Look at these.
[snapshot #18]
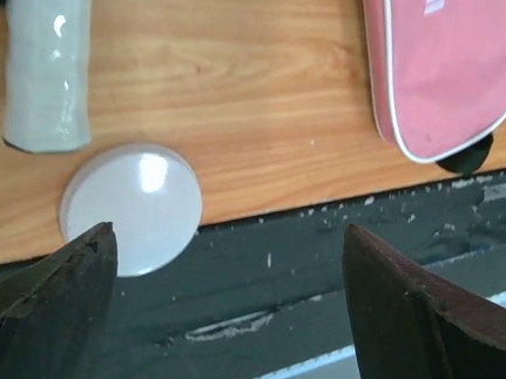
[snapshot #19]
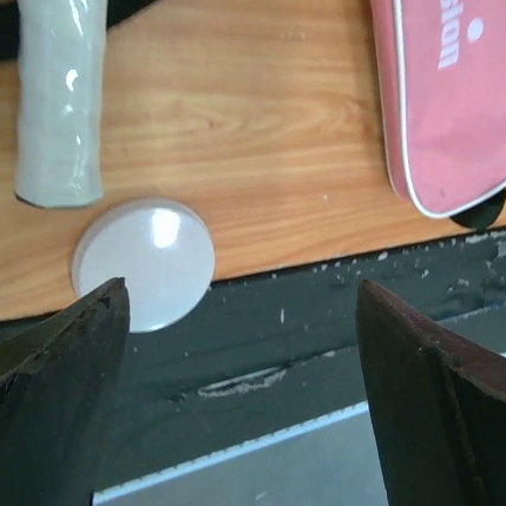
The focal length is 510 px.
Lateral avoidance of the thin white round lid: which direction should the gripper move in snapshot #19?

right

